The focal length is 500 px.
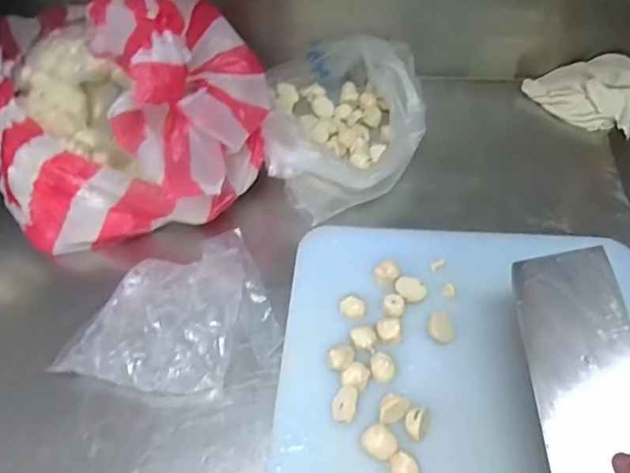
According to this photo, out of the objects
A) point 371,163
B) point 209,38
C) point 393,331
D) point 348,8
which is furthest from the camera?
point 348,8

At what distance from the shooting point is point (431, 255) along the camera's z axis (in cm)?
56.6

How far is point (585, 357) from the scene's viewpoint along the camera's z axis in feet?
1.334

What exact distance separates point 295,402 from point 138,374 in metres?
0.157

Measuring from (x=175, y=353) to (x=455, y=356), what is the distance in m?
0.285

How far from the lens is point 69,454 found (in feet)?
1.675

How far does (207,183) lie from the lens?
569mm

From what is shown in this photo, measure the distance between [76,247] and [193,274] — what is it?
0.156 metres

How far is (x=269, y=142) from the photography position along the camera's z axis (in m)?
0.614

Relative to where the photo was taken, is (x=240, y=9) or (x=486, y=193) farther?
(x=240, y=9)

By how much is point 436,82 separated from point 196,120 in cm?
43.1

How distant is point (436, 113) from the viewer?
761 mm

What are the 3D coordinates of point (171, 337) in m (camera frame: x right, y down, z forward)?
(-0.146, 0.103, 0.528)

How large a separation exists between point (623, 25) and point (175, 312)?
0.727 meters

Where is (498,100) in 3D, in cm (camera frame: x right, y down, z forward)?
(28.1, -20.9, 75.7)

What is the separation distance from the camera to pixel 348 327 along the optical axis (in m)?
0.538

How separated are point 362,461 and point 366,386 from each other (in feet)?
0.221

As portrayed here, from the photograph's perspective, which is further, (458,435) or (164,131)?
(164,131)

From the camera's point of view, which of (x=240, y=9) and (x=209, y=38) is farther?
(x=240, y=9)

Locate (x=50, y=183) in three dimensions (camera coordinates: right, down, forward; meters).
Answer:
(-0.291, -0.059, 0.582)

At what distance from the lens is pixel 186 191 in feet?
1.851

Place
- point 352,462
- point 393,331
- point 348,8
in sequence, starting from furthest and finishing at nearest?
point 348,8, point 393,331, point 352,462

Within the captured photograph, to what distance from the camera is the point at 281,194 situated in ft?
2.258
